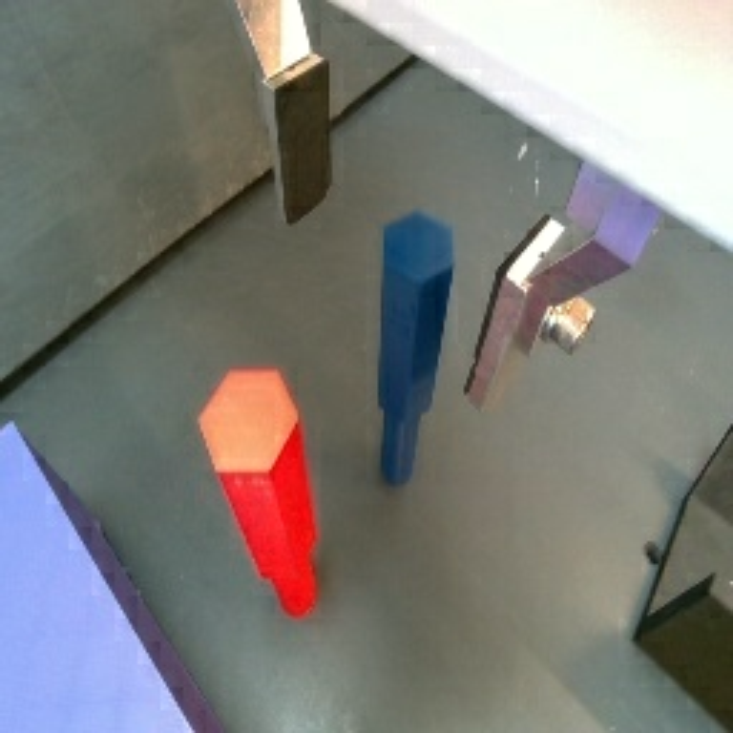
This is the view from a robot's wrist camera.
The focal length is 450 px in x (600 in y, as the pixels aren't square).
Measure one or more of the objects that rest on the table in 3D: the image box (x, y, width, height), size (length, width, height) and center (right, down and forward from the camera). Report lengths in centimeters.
- red hexagonal peg: [200, 369, 118, 247], [2.1, 1.9, 10.0], [-2.7, 4.0, 13.9] cm

